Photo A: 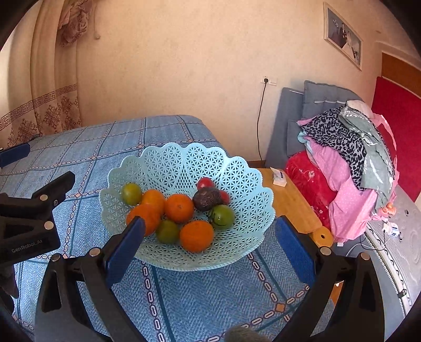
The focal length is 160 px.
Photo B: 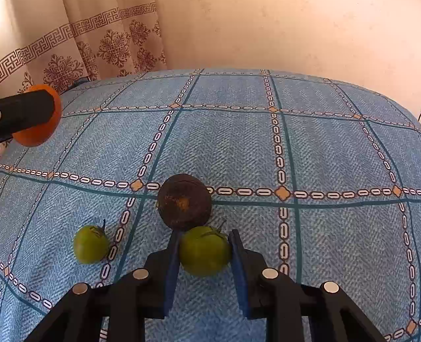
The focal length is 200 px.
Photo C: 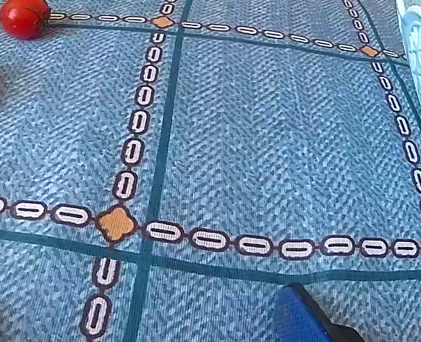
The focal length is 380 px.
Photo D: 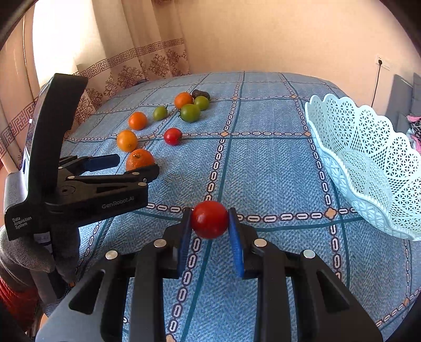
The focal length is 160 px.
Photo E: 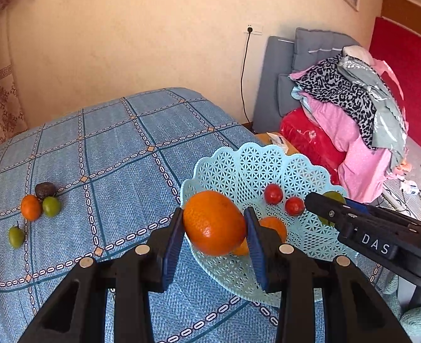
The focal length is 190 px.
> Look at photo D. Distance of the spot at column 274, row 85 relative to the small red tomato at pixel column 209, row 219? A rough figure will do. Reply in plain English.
The actual distance between the small red tomato at pixel column 209, row 219 and the spot at column 274, row 85 is close to 38 cm.
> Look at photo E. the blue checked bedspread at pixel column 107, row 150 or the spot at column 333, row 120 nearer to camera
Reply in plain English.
Of the blue checked bedspread at pixel column 107, row 150 and the spot at column 333, row 120, the camera is closer to the blue checked bedspread at pixel column 107, row 150.
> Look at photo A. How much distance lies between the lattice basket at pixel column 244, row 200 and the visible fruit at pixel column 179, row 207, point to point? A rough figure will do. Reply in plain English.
The 3D distance between the lattice basket at pixel column 244, row 200 and the visible fruit at pixel column 179, row 207 comes to 10 cm.
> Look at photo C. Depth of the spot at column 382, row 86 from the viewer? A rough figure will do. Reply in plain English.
From the lens, the spot at column 382, row 86 is about 19 cm away.
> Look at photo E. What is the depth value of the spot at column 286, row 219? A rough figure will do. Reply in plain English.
The z-distance from the camera to the spot at column 286, row 219 is 24 cm.
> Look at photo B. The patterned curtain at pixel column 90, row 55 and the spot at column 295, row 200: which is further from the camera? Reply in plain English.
Seen from the camera, of the patterned curtain at pixel column 90, row 55 and the spot at column 295, row 200 the further one is the patterned curtain at pixel column 90, row 55.
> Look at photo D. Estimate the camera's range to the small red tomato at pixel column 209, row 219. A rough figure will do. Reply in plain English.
The small red tomato at pixel column 209, row 219 is at a depth of 11 cm.
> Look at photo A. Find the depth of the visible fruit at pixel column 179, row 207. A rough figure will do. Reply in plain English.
Judging by eye, the visible fruit at pixel column 179, row 207 is 19 cm from the camera.
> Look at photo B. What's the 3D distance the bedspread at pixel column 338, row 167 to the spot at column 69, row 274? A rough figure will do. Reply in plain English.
The actual distance between the bedspread at pixel column 338, row 167 and the spot at column 69, row 274 is close to 26 cm.
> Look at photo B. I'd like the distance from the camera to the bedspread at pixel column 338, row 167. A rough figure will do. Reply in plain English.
Measured from the camera, the bedspread at pixel column 338, row 167 is 17 cm away.
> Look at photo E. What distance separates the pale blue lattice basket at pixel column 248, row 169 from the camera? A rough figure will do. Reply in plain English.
Measured from the camera, the pale blue lattice basket at pixel column 248, row 169 is 27 cm away.
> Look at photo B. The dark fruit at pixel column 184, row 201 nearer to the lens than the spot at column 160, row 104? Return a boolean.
True
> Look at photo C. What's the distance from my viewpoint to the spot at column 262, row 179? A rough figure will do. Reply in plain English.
The spot at column 262, row 179 lies at roughly 15 cm from the camera.
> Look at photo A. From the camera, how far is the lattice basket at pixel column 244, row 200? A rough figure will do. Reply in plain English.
The lattice basket at pixel column 244, row 200 is at a depth of 23 cm.
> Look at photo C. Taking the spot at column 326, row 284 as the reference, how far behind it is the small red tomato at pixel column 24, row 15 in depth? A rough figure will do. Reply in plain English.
How much farther the small red tomato at pixel column 24, row 15 is than the spot at column 326, row 284 from the camera: 4 cm.
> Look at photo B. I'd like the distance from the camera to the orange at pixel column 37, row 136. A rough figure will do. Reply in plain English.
The depth of the orange at pixel column 37, row 136 is 8 cm.
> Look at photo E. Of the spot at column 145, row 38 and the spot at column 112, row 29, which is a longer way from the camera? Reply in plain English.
Comparing how far the spot at column 145, row 38 and the spot at column 112, row 29 are from the camera, the farther is the spot at column 145, row 38.
